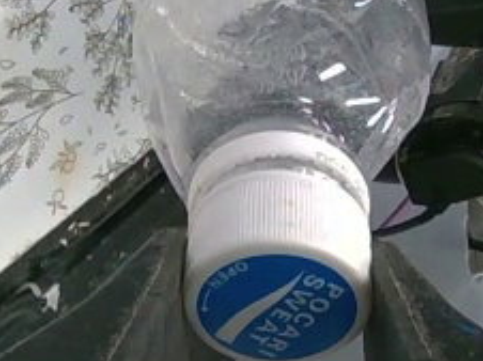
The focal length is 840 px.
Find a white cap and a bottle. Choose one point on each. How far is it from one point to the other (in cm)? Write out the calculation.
White cap: pixel (276, 255), depth ≈ 12.2 cm
Bottle: pixel (283, 45), depth ≈ 15.8 cm
Offset across the image ≈ 3.5 cm
Depth offset = 15.8 - 12.2 = 3.6 cm
Straight-line distance = sqrt(offset across the image^2 + depth offset^2) = sqrt(3.5^2 + 3.6^2) = 5.0 cm
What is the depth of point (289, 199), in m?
0.13
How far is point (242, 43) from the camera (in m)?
0.16
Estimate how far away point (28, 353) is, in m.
0.09
